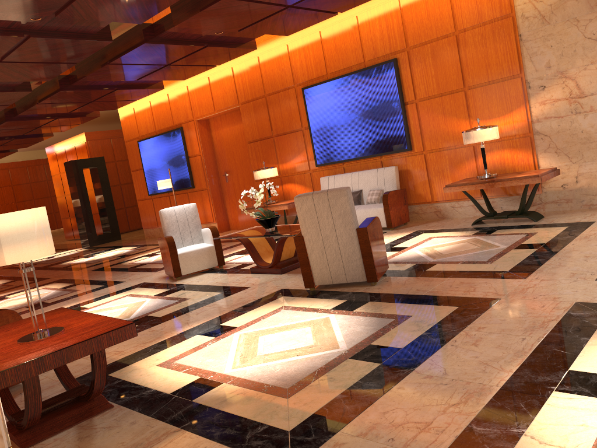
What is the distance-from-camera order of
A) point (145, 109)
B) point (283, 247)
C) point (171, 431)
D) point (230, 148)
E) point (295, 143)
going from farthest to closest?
point (145, 109)
point (230, 148)
point (295, 143)
point (283, 247)
point (171, 431)

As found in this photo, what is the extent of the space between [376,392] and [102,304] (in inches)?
179

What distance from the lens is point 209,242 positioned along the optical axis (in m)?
7.34

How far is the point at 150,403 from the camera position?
3.08 meters

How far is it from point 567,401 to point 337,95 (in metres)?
7.14

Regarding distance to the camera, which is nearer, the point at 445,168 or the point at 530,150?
the point at 530,150

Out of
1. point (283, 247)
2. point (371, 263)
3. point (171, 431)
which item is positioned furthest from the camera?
point (283, 247)

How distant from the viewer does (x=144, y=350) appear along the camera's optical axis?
4.15m

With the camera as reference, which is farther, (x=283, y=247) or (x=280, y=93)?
(x=280, y=93)

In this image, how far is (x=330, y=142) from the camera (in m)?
9.16

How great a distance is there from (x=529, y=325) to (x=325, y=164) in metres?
6.34

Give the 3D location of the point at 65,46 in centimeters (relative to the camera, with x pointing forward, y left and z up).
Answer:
(670, 302, 203)

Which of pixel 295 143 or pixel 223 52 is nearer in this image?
pixel 223 52

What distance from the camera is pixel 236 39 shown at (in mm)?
8297

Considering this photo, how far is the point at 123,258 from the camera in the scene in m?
10.5

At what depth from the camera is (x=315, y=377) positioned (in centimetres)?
302

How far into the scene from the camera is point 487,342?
3.07 meters

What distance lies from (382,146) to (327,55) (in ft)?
6.25

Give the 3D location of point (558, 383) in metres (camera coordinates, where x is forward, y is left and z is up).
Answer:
(2.45, -1.24, -0.86)

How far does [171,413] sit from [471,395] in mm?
1621

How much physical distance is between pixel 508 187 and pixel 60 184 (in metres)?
16.2

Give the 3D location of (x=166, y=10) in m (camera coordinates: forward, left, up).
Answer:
(8.63, 2.21, 3.23)

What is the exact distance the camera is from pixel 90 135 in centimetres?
1693
